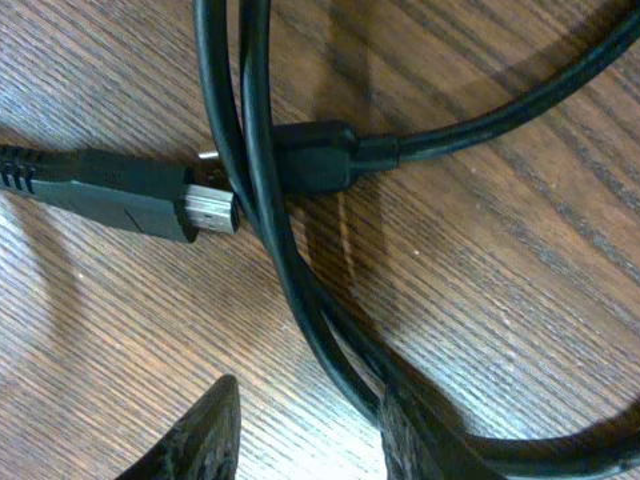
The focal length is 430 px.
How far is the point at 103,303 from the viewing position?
0.107m

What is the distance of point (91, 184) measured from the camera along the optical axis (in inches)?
3.55

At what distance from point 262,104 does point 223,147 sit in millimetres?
11

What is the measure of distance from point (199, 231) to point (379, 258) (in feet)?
0.141

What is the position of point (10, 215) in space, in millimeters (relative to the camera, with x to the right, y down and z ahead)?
(-75, -6, 103)

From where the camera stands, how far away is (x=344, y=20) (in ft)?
0.305

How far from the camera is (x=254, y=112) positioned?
0.268 feet

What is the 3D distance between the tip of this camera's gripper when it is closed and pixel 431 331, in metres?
0.033

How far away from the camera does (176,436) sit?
6.5 cm

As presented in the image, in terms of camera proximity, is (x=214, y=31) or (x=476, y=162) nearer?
(x=214, y=31)

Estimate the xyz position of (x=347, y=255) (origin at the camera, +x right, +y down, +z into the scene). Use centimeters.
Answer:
(0.6, 0.4, 10.3)

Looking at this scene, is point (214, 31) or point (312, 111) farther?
point (312, 111)

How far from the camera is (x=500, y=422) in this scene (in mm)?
110

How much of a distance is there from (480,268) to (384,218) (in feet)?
0.085

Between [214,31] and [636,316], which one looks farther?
[636,316]

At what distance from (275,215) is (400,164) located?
3.2cm

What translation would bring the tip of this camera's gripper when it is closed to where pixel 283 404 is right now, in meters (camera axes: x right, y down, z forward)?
(-0.007, 0.007, 0.016)

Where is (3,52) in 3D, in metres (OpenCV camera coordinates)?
(-0.072, -0.043, 0.096)

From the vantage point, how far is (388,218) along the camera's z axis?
10.1 centimetres

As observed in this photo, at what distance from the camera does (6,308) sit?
0.108m

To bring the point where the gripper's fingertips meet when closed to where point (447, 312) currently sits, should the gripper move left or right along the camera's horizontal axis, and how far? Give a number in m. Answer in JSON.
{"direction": "right", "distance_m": 0.033}

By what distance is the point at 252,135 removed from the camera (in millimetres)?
83

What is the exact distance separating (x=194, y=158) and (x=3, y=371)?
7.7cm

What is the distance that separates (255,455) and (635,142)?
11.9cm

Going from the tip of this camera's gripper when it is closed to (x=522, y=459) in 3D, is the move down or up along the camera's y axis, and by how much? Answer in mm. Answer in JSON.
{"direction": "down", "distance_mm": 21}
